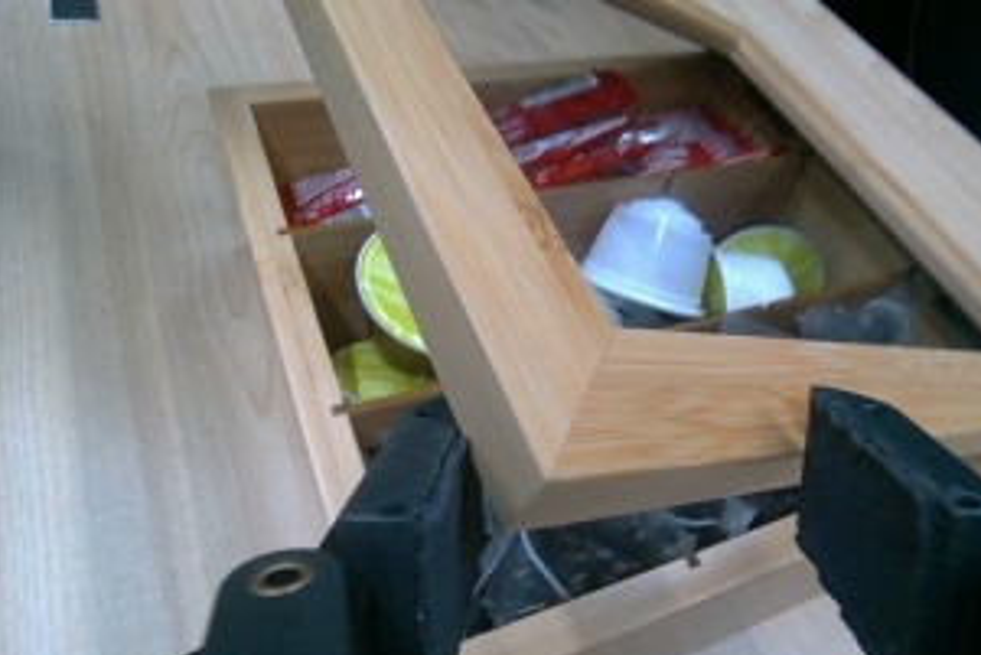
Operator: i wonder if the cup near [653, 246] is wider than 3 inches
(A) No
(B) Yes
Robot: A
